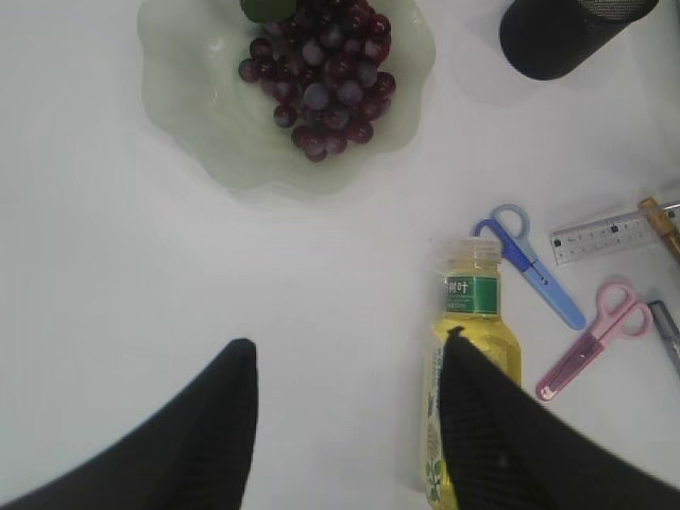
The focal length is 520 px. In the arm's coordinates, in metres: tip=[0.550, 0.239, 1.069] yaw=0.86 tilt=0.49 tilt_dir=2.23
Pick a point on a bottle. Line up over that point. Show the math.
Bottle: at (472, 319)
Spot straight below the gripper: (303, 319)
Error right in the picture ≈ 0.124 m
Error up in the picture ≈ 0.003 m
Picture right, in the arm's axes = (cos(yaw), sin(yaw)) = (cos(0.86), sin(0.86)) = (0.652, 0.758)
Picture up, in the arm's axes = (-sin(yaw), cos(yaw)) = (-0.758, 0.652)
Move = error right * picture right + error up * picture up = 0.124 * (0.652, 0.758) + 0.003 * (-0.758, 0.652) = (0.079, 0.096) m
Goal = tip + move = (0.550, 0.239) + (0.079, 0.096) = (0.629, 0.335) m
Length of the move = sqrt(0.079^2 + 0.096^2) = 0.124 m
Lined up before the move (within 0.02 m)? 0.124 >= 0.02, so no
